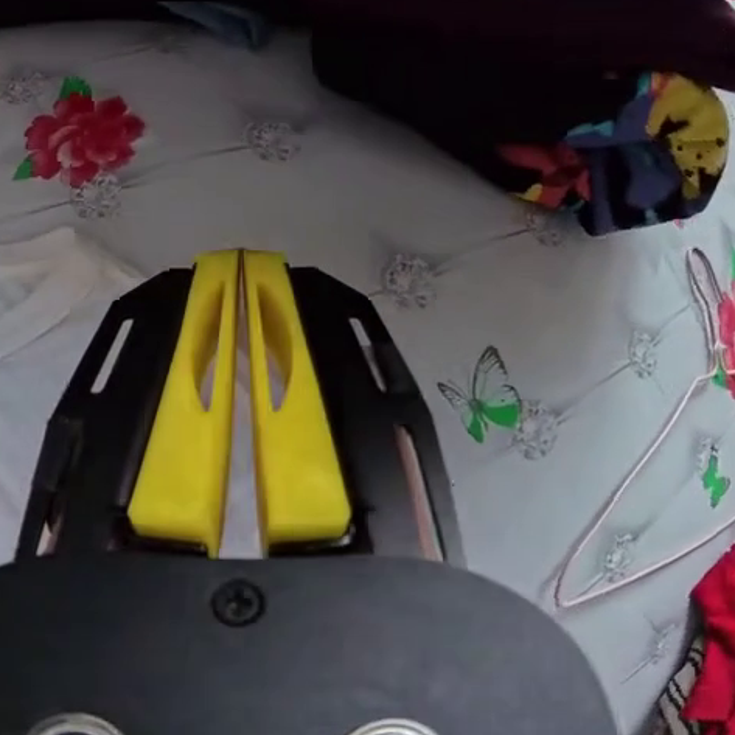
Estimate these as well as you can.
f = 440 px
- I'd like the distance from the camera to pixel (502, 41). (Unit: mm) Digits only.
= 163
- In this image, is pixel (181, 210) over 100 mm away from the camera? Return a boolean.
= True
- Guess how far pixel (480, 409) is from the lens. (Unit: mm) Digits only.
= 215
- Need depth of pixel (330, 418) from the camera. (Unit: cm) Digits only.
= 8
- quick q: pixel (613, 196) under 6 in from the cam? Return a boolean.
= False
